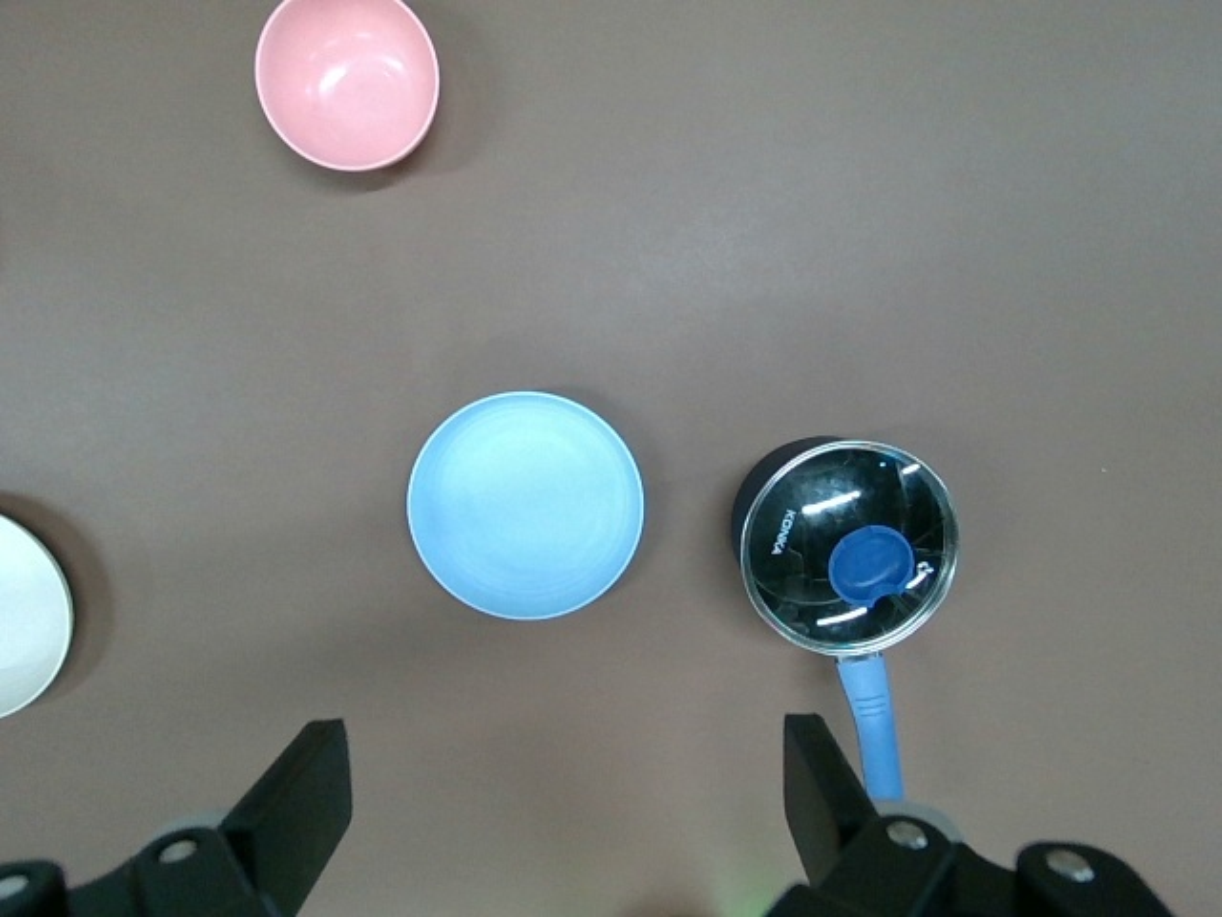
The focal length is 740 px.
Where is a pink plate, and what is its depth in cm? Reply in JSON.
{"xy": [346, 67], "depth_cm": 58.6}
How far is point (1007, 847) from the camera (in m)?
0.703
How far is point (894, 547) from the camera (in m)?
0.560
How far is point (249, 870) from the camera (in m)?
0.111
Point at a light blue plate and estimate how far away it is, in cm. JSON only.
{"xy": [524, 488], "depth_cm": 64.8}
